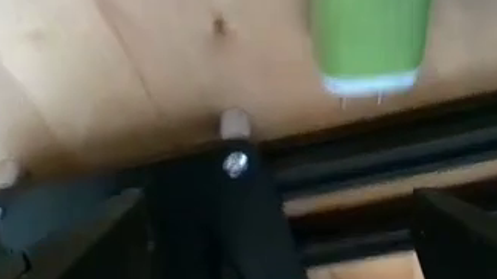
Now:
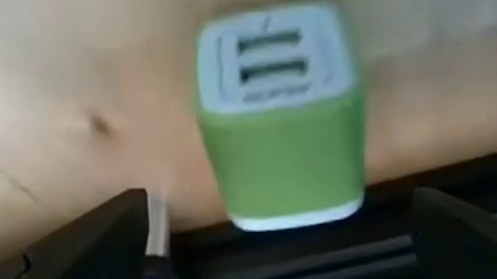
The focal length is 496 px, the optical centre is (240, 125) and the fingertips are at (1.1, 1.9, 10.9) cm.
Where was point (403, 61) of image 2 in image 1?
out of view
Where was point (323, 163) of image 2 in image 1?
[399, 31]
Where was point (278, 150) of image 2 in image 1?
[371, 14]
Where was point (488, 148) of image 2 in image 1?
out of view
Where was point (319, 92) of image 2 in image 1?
out of view
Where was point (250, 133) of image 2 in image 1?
out of view
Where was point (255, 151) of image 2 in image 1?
[355, 13]
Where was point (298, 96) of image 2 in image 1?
out of view
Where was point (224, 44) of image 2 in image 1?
out of view
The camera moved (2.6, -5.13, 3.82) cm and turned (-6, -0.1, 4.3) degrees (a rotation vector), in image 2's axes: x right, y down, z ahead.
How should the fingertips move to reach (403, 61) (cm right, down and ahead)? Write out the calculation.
Match in image 1: out of view, so can't triangulate
Depth ≈ 11.9 cm
Right of the camera = (x - centre x) × depth / focal length = (403 - 240) × 11.9 / 496 = 3.9 cm
Down from the camera = (y - centre y) × depth / focal length = (61 - 125) × 11.9 / 496 = -1.5 cm
From the fingertips = (right, down, depth) - fingertips = (3.9, -1.5, 11.9) - (1.1, 1.9, 10.9) = (2.8, -3.4, 1.0) cm
Would the fingertips close on that exact spot? no
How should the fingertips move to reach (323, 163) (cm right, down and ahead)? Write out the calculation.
Match in image 1: (399, 31)
Lens distortion: small
With the camera's turn undone = (399, 31) rotated by (6, 0.1, -4.3) degrees = (395, -36)
Shift in y = -36 - 163 = -199 px
Pixels from centre = -36 - 125 = -161 px
Depth = (focal length × move down - pixels from centre × move ahead) / shift = (496 × (-5.13) - (-161) × 3.82) / (-199) = (-2544.48 - (-615.02)) / (-199) = -1929.46 / (-199) = 9.7 cm
Right of the camera = (x - centre x) × depth / focal length = (323 - 240) × 9.7 / 496 = 1.6 cm
Down from the camera = (y - centre y) × depth / focal length = (163 - 125) × 9.7 / 496 = 0.7 cm
From the fingertips = (right, down, depth) - fingertips = (1.6, 0.7, 9.7) - (1.1, 1.9, 10.9) = (0.5, -1.2, -1.2) cm
Would the fingertips close on that exact spot? maybe
